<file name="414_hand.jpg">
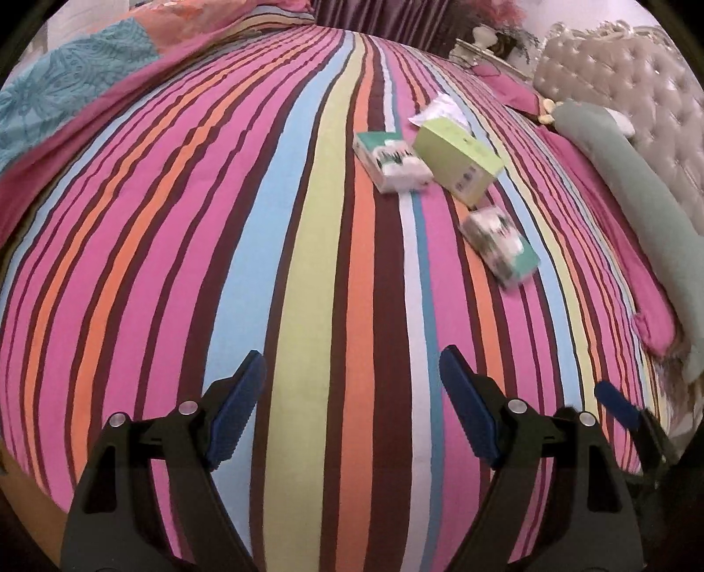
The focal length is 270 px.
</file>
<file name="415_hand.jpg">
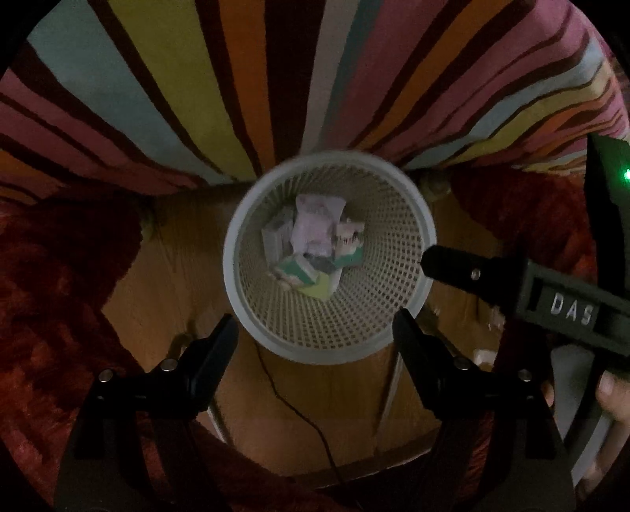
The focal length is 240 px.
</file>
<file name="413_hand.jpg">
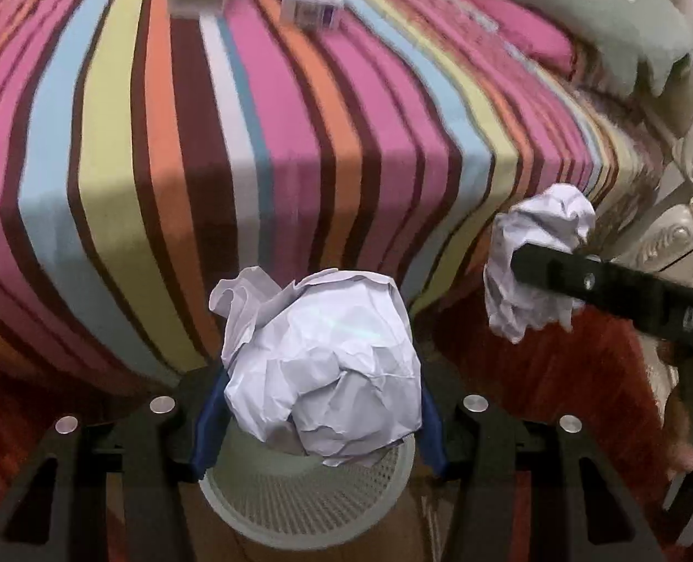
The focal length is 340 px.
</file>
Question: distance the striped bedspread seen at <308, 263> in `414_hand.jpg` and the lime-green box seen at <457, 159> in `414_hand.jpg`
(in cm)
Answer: 17.1 centimeters

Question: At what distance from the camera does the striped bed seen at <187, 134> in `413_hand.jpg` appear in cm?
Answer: 14.6 centimeters

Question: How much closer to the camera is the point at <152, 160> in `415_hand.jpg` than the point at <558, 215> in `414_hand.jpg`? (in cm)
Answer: 17.4 centimeters

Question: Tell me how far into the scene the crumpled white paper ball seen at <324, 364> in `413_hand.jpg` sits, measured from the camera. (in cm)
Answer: 8.1 centimeters

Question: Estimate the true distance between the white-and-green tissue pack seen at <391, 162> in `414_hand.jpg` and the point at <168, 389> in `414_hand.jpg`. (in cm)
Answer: 23.0 centimeters

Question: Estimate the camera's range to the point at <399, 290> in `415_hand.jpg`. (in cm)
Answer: 32.1 centimeters

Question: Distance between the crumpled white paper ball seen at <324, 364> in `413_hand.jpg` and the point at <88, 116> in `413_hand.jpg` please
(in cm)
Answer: 17.8 centimeters

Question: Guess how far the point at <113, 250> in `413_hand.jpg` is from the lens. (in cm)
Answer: 14.6 centimeters

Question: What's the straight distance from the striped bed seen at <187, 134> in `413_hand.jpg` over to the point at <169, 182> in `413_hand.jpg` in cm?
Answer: 2.8 centimeters

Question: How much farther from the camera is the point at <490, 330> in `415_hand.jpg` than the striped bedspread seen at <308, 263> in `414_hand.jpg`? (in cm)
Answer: 46.5 centimeters

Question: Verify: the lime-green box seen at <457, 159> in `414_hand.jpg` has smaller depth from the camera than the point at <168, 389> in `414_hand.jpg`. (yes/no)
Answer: no

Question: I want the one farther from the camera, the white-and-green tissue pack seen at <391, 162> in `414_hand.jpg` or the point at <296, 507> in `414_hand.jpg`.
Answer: the white-and-green tissue pack seen at <391, 162> in `414_hand.jpg`

